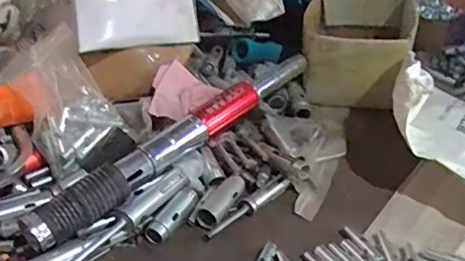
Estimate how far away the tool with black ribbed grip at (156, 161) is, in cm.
56.9
